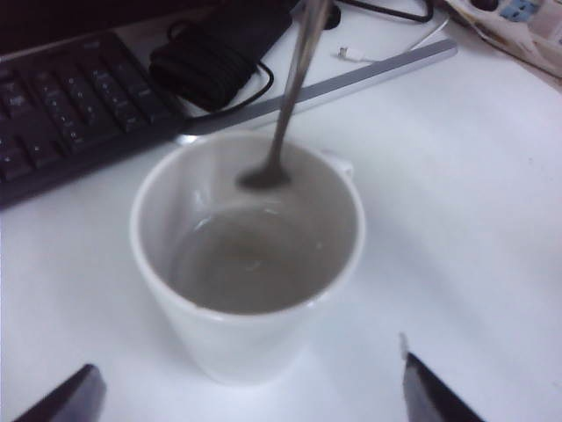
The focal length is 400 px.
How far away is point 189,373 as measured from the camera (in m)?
0.23

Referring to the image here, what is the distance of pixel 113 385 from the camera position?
0.22 m

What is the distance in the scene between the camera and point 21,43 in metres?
0.34

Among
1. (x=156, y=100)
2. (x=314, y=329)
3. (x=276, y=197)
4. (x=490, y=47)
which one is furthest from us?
(x=490, y=47)

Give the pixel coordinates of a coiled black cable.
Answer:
(210, 54)

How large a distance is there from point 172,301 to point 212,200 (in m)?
0.07

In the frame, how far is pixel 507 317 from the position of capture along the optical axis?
0.27 metres

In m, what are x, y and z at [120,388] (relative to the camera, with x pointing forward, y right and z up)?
(0.221, -0.092, -0.097)

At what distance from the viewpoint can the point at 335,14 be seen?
1.455 ft

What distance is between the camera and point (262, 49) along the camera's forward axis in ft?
1.23

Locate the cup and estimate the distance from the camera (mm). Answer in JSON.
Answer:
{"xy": [219, 343], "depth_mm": 146}

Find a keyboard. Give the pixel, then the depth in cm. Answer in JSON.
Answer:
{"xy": [71, 113], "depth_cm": 29.6}

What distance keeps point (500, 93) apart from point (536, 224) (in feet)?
0.52

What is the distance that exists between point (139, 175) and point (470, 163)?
273 millimetres

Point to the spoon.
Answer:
(290, 105)

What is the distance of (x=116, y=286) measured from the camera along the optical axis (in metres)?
0.25

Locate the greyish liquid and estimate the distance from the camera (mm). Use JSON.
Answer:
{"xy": [250, 264], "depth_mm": 254}

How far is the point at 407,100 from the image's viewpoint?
15.17 inches

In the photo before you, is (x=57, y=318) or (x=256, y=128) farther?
(x=256, y=128)

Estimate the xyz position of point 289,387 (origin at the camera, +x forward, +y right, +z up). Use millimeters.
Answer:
(229, 1, -100)

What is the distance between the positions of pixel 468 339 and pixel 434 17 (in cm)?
38.3

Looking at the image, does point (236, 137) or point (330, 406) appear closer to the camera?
point (236, 137)
